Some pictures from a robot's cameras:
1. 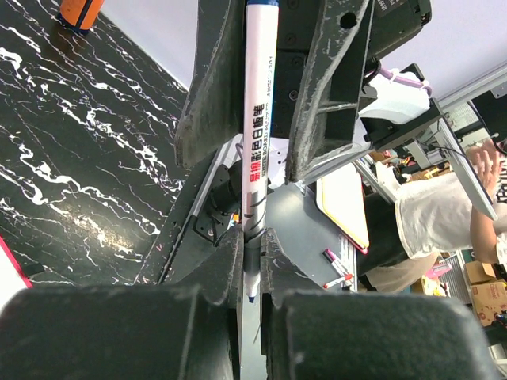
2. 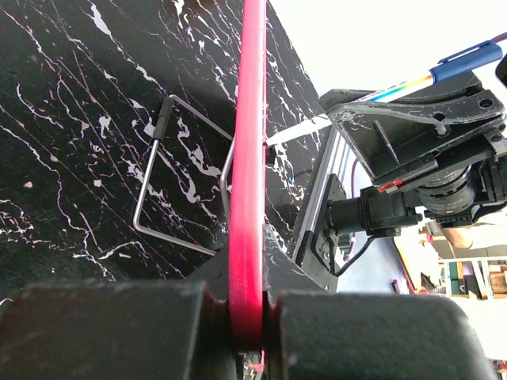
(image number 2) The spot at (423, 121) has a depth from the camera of twenty-two centimetres.
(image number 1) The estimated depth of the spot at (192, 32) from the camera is seventy-two centimetres.
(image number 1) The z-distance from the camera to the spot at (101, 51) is sixty-two centimetres.
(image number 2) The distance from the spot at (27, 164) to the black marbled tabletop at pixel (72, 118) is five centimetres.
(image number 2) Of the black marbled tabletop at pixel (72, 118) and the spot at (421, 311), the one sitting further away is the black marbled tabletop at pixel (72, 118).
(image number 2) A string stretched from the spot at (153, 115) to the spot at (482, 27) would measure sixty-one centimetres.
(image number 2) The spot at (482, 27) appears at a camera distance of fifty-five centimetres.
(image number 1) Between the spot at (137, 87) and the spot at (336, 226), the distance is seventy-two centimetres.
